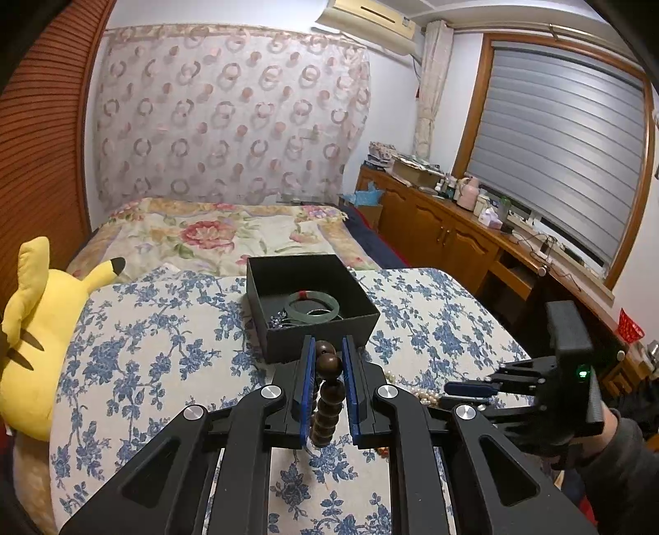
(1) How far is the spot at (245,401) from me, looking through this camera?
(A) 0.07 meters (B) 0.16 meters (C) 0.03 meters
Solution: A
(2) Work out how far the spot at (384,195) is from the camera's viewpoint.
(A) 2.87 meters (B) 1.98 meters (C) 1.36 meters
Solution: B
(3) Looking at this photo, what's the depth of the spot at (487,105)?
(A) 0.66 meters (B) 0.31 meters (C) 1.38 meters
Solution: C
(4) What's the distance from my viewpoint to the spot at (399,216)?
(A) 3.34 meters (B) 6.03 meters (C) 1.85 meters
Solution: C
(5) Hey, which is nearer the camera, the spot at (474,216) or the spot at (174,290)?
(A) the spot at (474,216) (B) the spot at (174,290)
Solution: B
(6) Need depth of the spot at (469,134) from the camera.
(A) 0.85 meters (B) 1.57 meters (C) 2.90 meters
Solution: B
